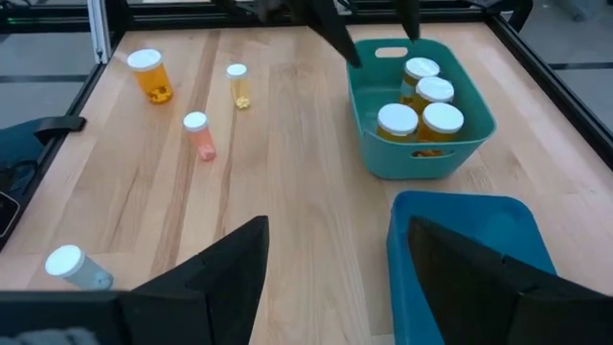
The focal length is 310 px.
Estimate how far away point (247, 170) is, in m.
0.389
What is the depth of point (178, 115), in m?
0.449
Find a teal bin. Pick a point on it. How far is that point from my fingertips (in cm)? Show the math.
Where the fingertips would meet: pixel (338, 226), depth ≈ 10.9 cm
Teal bin: pixel (393, 163), depth ≈ 34.5 cm
Ahead = object depth − fingertip depth = 34.5 − 10.9 = 23.6 cm
Right of the fingertips ≈ 8.4 cm
Down from the fingertips ≈ -3.0 cm
Total distance = √(ahead² + right² + down²) = √(23.6² + 8.4² + (-3.0)²) = 25.2 cm
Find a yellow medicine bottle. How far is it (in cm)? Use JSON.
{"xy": [422, 68], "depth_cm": 40.9}
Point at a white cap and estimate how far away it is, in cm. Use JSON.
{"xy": [67, 258], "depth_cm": 25.3}
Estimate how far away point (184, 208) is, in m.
0.354
